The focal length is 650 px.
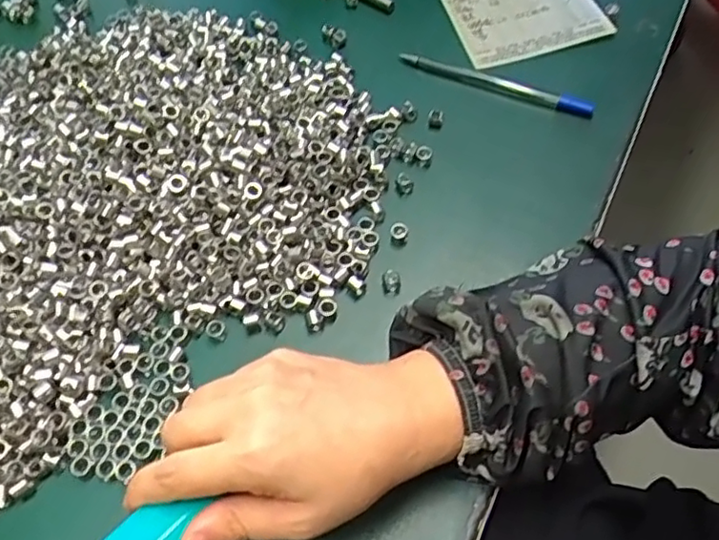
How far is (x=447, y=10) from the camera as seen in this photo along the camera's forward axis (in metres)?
0.52

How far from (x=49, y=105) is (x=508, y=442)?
0.39 metres

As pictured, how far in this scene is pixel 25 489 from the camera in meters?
0.33

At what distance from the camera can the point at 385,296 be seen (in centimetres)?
38.1

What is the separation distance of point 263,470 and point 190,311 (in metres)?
0.14

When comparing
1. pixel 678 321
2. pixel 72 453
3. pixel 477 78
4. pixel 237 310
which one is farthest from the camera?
pixel 477 78

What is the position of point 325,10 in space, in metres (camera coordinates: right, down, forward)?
(-0.027, -0.208, 0.521)

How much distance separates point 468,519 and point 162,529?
14.3cm

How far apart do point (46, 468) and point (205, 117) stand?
9.16 inches

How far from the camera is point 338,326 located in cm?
37.2

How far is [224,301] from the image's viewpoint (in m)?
0.37

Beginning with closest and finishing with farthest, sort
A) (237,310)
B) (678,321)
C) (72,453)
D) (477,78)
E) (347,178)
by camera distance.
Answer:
(678,321)
(72,453)
(237,310)
(347,178)
(477,78)

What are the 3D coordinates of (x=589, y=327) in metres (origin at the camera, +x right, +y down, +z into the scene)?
(0.106, 0.026, 0.297)

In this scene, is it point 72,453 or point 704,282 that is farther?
point 72,453

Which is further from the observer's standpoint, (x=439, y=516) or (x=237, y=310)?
(x=237, y=310)

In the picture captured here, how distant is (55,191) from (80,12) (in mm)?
203

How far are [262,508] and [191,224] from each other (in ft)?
0.61

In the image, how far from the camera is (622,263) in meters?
0.32

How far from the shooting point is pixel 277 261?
1.255ft

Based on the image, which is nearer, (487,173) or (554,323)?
(554,323)

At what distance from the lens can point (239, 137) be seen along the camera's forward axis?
0.41 metres

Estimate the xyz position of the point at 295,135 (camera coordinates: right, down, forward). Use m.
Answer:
(-0.042, -0.088, 0.426)

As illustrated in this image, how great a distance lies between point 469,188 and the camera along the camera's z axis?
0.43 m
